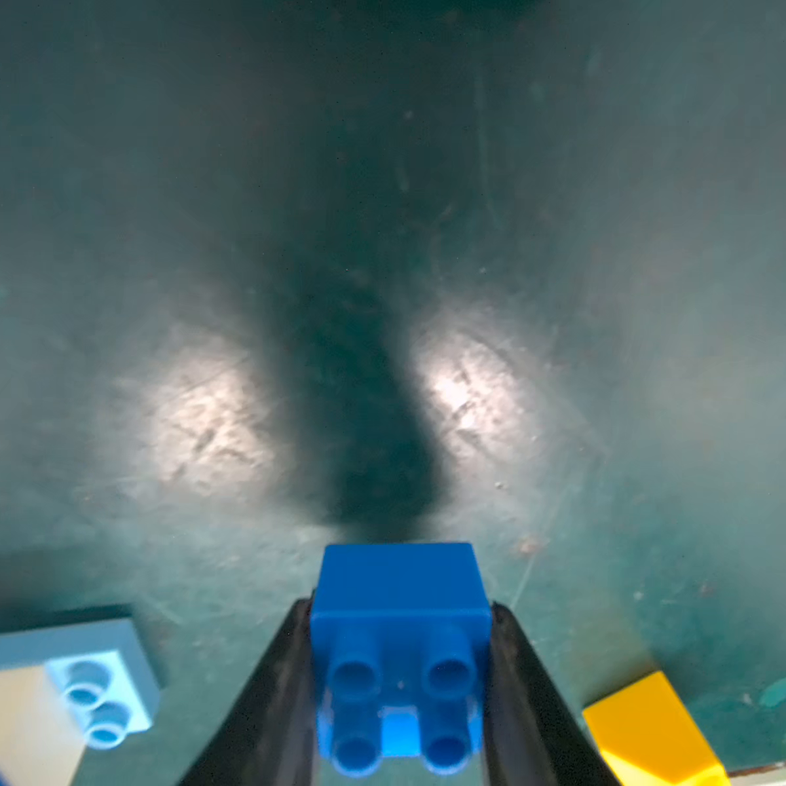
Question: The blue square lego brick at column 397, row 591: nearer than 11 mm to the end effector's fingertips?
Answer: No

